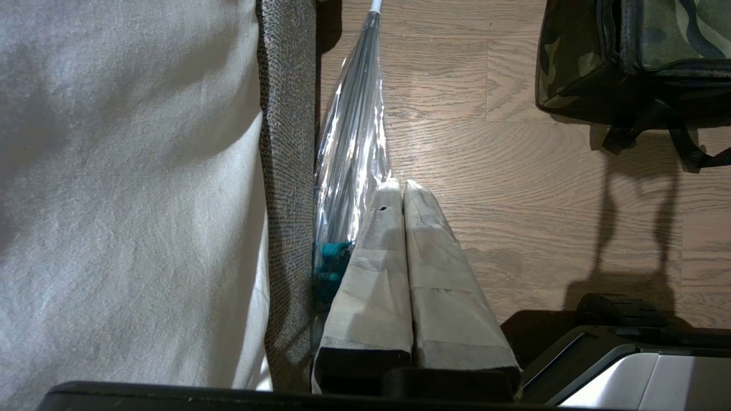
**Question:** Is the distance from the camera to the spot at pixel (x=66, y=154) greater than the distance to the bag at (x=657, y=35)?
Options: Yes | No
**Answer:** No

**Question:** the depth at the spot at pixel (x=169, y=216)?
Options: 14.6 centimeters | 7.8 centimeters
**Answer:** 14.6 centimeters

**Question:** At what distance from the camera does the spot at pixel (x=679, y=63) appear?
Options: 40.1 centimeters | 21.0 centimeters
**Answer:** 40.1 centimeters

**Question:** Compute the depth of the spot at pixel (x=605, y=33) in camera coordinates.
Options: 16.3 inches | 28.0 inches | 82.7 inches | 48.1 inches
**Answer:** 16.3 inches

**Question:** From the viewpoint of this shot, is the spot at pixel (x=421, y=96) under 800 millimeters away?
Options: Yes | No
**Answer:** Yes

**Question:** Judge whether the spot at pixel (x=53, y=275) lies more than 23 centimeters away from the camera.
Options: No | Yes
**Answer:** No

